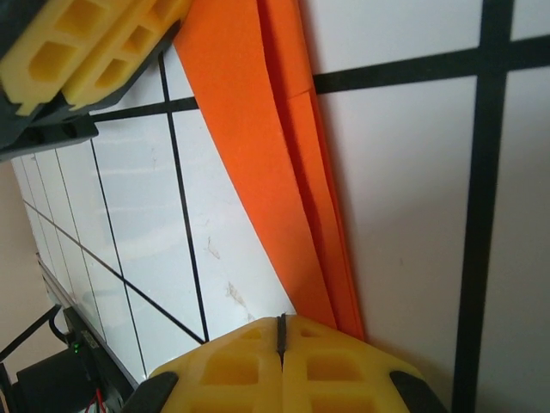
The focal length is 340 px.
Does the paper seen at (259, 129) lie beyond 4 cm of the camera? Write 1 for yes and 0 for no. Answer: 1
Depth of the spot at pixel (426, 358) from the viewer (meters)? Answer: Looks like 0.069 m.
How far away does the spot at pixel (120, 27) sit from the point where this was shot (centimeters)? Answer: The camera is 7.2 cm from the spot at pixel (120, 27).
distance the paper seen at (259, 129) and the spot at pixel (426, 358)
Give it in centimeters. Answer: It's about 6.1 cm.
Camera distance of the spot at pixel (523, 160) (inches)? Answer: Estimated at 1.9 in.
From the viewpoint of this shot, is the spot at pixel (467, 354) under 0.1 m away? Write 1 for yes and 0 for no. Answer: 1
